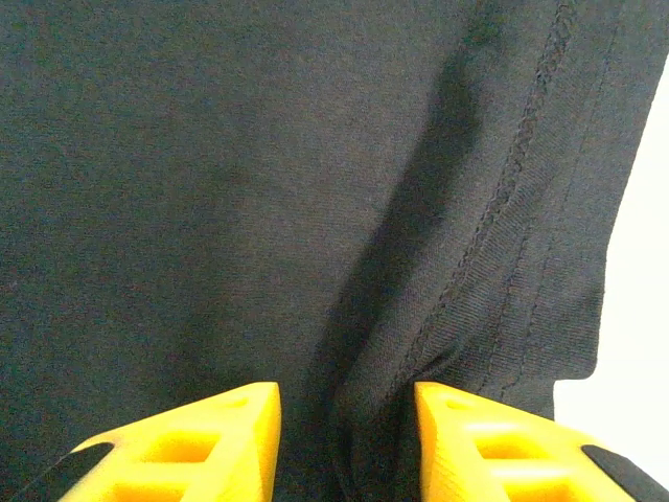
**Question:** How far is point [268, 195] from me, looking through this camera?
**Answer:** 10 centimetres

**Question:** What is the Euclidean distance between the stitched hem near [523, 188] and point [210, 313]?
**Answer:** 8 centimetres

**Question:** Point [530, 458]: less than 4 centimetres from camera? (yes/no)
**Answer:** No

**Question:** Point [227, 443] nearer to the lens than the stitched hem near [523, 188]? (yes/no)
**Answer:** Yes

